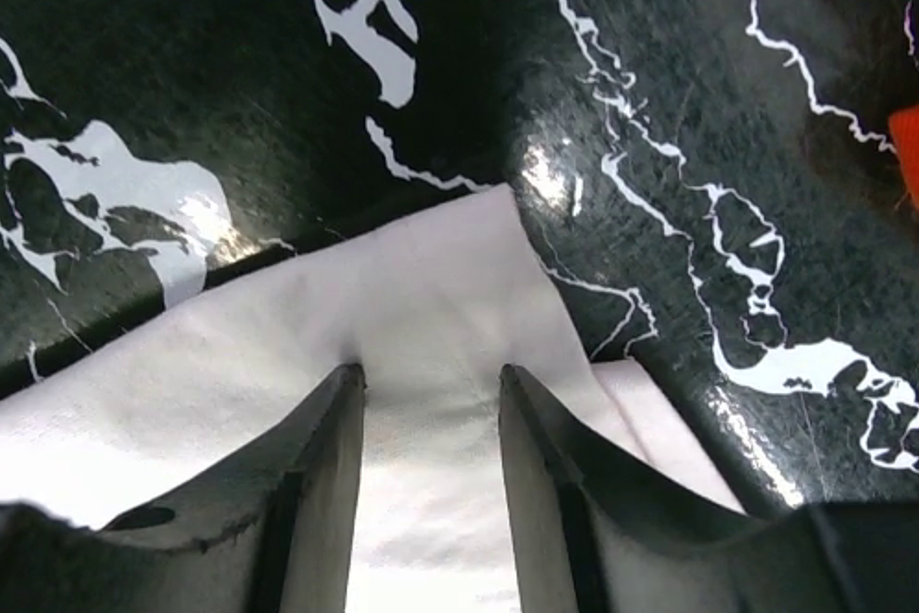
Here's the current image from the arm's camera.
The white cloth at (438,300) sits 2 cm from the gripper's fingertips.
